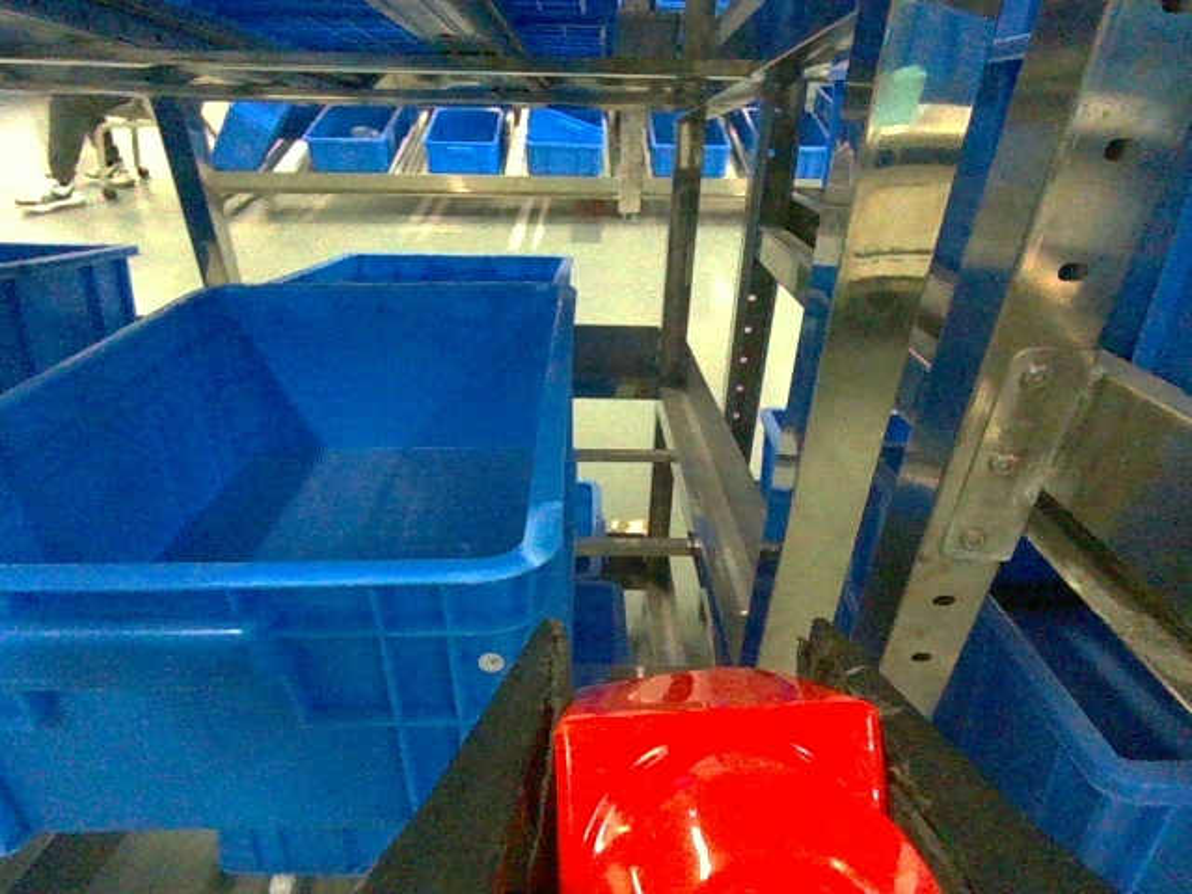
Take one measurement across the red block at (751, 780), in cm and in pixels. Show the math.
Real span ~ 3.1 cm
Edge pixels: (555, 780), (885, 780)
Span in the image = 885 - 555 = 330 px
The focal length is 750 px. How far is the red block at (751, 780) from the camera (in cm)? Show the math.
Distance = focal length * real span / span in the image = 750 * 3.1 / 330 = 7.0 cm
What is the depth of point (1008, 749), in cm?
51.6
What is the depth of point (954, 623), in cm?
43.6
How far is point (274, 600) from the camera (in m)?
0.272
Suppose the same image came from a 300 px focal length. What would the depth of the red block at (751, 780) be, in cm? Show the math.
Distance = focal length * real span / span in the image = 300 * 3.1 / 330 = 2.8 cm
